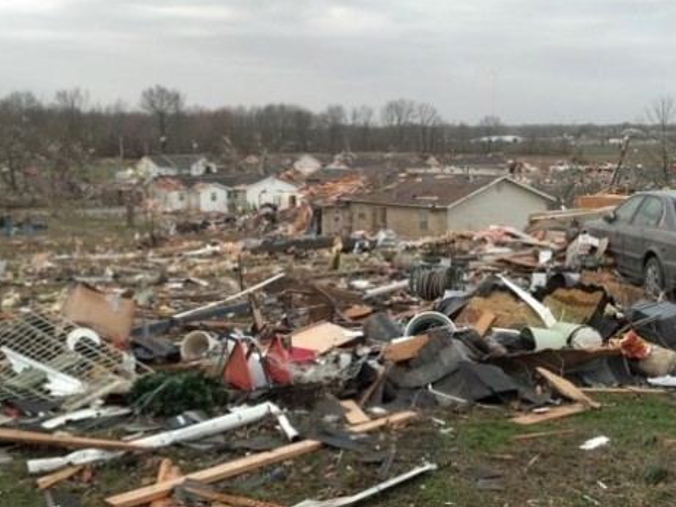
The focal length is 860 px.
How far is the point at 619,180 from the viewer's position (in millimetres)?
32864

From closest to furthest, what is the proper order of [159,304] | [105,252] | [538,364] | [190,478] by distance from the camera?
[190,478]
[538,364]
[159,304]
[105,252]

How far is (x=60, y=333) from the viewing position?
8.64 meters

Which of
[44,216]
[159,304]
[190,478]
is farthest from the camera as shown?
[44,216]

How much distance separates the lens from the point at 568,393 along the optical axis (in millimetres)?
7140

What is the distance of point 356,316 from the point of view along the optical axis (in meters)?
11.3

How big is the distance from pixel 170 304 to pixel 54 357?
259 inches

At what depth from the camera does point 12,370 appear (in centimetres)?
785

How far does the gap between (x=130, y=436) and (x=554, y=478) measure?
118 inches

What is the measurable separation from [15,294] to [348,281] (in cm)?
657

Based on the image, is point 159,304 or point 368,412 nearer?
point 368,412

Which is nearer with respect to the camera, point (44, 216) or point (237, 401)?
point (237, 401)

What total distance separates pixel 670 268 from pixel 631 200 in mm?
2227

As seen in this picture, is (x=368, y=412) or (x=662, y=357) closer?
(x=368, y=412)

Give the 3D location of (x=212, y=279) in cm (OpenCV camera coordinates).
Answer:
(-293, 61, 2010)

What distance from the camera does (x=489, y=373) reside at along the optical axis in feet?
24.0

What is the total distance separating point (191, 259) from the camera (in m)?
28.1

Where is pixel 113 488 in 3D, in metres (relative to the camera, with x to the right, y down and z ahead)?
(-1.36, 1.42, 5.21)

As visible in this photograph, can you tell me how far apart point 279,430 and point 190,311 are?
6.75m

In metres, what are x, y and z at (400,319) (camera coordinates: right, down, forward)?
(0.82, 0.86, 11.26)

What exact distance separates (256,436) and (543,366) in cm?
289

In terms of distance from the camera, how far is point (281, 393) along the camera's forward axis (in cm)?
707

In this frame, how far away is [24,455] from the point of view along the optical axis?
5.89 metres
